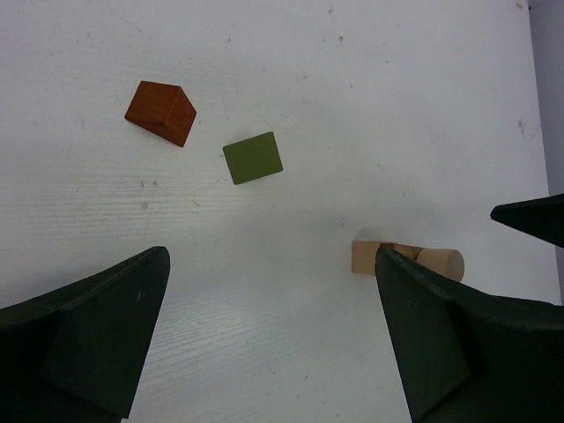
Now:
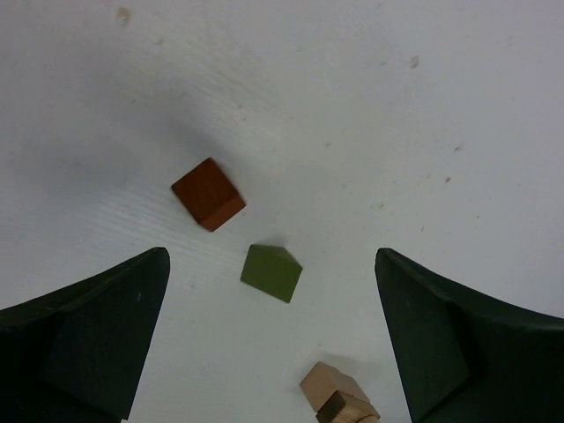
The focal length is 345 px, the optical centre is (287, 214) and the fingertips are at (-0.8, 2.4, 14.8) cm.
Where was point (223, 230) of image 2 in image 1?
[191, 142]
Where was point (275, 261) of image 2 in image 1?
[249, 143]
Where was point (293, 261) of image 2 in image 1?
[262, 133]
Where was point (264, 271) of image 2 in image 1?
[248, 160]
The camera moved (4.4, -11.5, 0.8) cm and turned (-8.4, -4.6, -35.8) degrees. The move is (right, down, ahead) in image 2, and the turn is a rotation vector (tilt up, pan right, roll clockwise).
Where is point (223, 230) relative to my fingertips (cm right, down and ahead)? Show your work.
Same point in image 1: (191, 142)
Lens distortion: small
Without the rotation = (191, 142) rotated by (8.4, 4.6, 35.8) degrees = (292, 55)
Parallax in y = 55 - 230 = -175 px
Pixels from centre = 55 - 214 = -159 px
Depth = (focal length × move down - pixels from centre × move ahead) / parallax = (345 × (-11.5) - (-159) × 0.8) / (-175) = (-3967.5 - (-127.2)) / (-175) = -3840.3 / (-175) = 21.9 cm
Right of the camera = (x - centre x) × depth / focal length = (223 - 287) × 21.9 / 345 = -4.1 cm
Down from the camera = (y - centre y) × depth / focal length = (230 - 214) × 21.9 / 345 = 1.0 cm
Offset = (right, down, depth) - fingertips = (-4.1, 1.0, 21.9) - (-0.8, 2.4, 14.8) = (-3.3, -1.4, 7.1) cm
Between the fingers? no
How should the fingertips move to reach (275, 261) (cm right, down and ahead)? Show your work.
Same point in image 1: (249, 143)
Lens distortion: small
Without the rotation = (249, 143) rotated by (8.4, 4.6, 35.8) degrees = (341, 91)
Parallax in y = 91 - 261 = -170 px
Pixels from centre = 91 - 214 = -123 px
Depth = (focal length × move down - pixels from centre × move ahead) / parallax = (345 × (-11.5) - (-123) × 0.8) / (-170) = (-3967.5 - (-98.4)) / (-170) = -3869.1 / (-170) = 22.8 cm
Right of the camera = (x - centre x) × depth / focal length = (275 - 287) × 22.8 / 345 = -0.8 cm
Down from the camera = (y - centre y) × depth / focal length = (261 - 214) × 22.8 / 345 = 3.1 cm
Offset = (right, down, depth) - fingertips = (-0.8, 3.1, 22.8) - (-0.8, 2.4, 14.8) = (0.0, 0.7, 8.0) cm
Between the fingers? no
